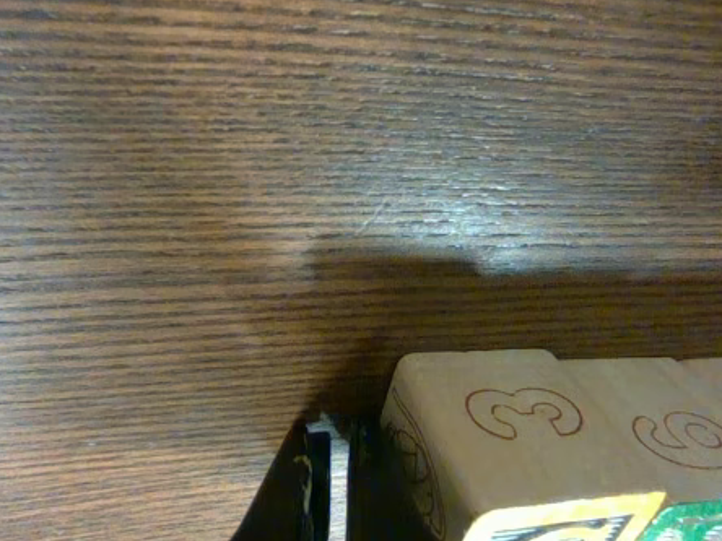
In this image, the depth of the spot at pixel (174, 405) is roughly 8.5 cm.
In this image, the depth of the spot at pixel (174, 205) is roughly 6.7 cm.
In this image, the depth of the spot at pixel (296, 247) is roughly 7.5 cm.
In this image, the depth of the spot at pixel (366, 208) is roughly 7.5 cm.
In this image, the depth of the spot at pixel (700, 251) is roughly 9.7 cm.
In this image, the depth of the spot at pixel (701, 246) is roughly 9.6 cm.
